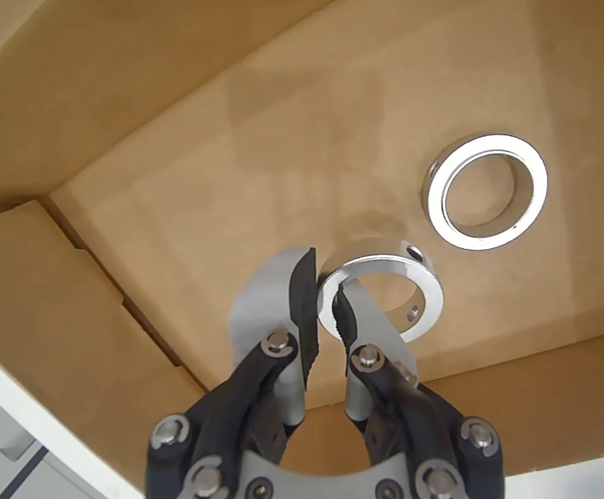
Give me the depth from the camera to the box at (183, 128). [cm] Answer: About 15.4 cm.
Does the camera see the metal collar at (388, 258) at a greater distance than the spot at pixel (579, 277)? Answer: No.
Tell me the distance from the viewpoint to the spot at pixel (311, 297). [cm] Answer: About 11.6 cm.
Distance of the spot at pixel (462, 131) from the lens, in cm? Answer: About 13.1 cm.
